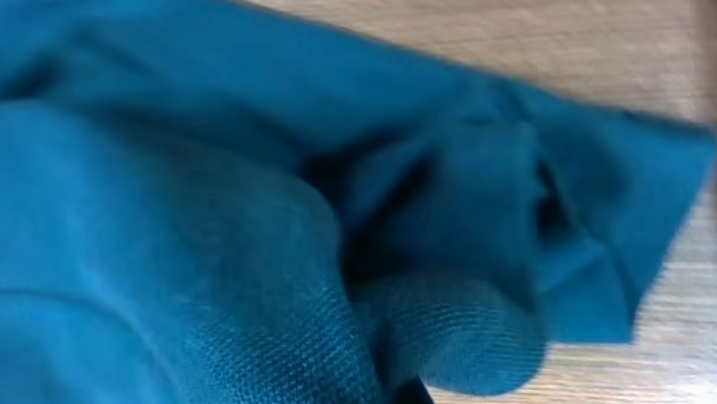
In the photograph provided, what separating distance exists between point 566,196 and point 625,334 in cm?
6.3

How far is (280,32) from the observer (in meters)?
0.207

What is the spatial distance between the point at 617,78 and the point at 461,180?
0.070 metres

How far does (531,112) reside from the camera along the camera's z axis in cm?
19.0

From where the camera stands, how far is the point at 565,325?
19.9 cm

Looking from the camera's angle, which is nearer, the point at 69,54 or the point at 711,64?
the point at 711,64

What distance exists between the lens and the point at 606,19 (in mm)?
185

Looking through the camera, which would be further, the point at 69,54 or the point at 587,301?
the point at 69,54

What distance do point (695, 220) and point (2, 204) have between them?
26.2 centimetres

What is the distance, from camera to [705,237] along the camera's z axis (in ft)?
0.619

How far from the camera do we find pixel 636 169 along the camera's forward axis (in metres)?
0.184

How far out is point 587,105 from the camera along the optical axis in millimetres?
190

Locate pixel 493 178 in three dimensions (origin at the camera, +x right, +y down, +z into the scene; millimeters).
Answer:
(49, -8, 186)

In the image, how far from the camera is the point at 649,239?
18.7cm

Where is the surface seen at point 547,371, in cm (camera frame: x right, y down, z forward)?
(7.8, 7.0, 20.8)

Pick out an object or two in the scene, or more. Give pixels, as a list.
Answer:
- blue shirt (194, 237)

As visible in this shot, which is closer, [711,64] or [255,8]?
[711,64]
